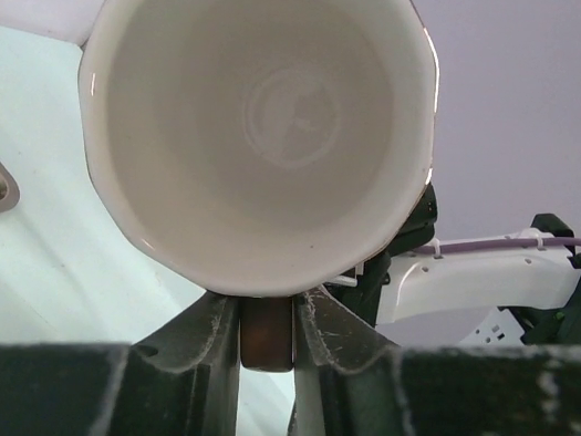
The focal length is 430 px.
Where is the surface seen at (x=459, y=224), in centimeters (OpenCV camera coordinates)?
(29.4, 1.1, 76.3)

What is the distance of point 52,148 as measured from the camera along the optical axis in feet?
1.738

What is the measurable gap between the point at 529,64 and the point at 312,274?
74.4 centimetres

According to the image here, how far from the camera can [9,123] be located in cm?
49.1

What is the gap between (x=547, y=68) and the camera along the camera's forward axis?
2.275 ft

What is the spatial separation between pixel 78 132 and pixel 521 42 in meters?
0.691

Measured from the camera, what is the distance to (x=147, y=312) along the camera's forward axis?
1.633 feet

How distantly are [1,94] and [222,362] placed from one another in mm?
584

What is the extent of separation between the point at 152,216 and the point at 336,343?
0.199 feet

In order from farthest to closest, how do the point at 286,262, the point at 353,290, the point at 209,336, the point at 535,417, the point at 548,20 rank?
the point at 548,20 > the point at 353,290 > the point at 286,262 > the point at 209,336 > the point at 535,417

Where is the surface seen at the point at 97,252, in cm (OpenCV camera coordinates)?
(-22.1, 4.0, 48.6)

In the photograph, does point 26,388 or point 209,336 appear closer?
point 26,388

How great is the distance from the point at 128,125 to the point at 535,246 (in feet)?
1.281

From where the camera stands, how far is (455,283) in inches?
15.10

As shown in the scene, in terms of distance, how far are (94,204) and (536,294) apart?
0.498 m

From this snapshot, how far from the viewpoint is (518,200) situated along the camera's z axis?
0.741 m

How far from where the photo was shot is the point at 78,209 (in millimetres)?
502

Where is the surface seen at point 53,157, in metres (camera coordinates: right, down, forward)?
(-0.293, -0.075, 0.521)

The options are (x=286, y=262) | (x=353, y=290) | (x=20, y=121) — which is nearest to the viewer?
(x=286, y=262)

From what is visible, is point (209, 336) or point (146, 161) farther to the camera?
point (146, 161)

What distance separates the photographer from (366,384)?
3.7cm

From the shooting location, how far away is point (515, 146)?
726 mm

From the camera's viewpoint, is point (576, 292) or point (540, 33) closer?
point (576, 292)
